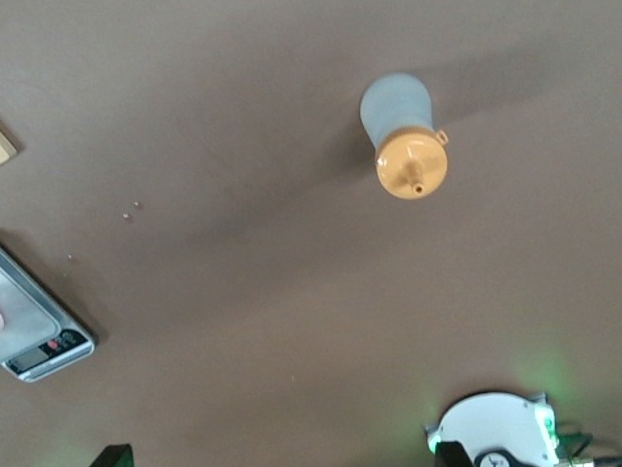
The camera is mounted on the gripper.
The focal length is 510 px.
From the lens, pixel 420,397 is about 730 mm away.
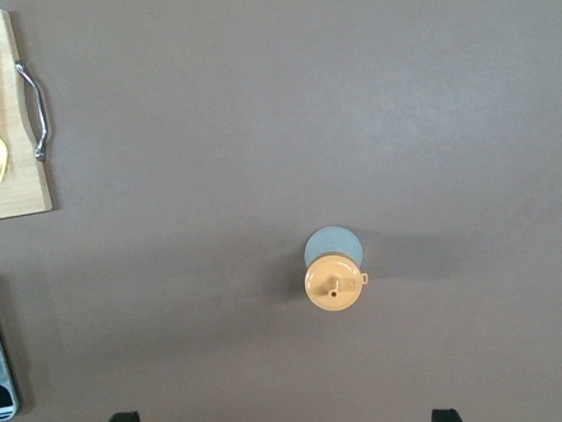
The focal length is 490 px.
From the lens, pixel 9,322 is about 659 mm away.
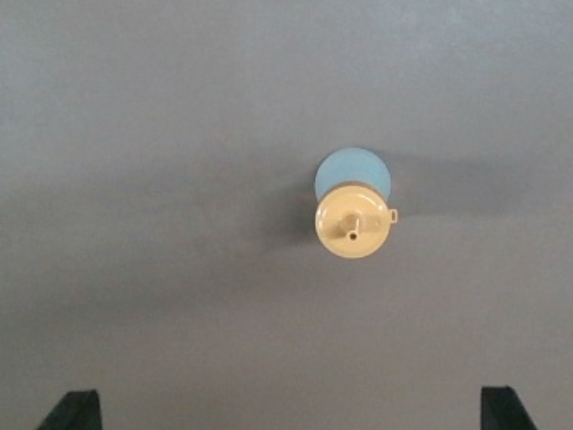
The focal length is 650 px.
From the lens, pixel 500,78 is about 571 mm away.
